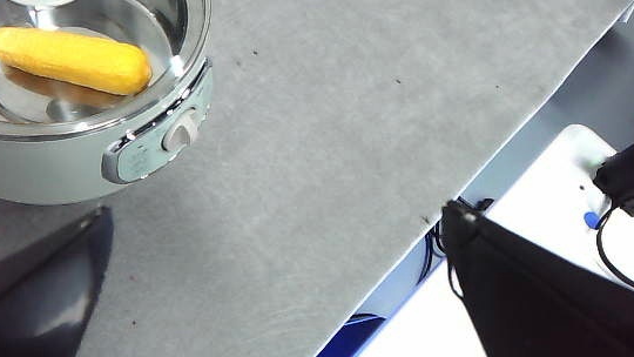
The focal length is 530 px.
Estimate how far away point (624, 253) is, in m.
0.55
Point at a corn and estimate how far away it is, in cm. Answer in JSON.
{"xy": [71, 58], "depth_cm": 42.1}
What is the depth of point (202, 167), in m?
0.50
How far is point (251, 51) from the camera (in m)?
0.58
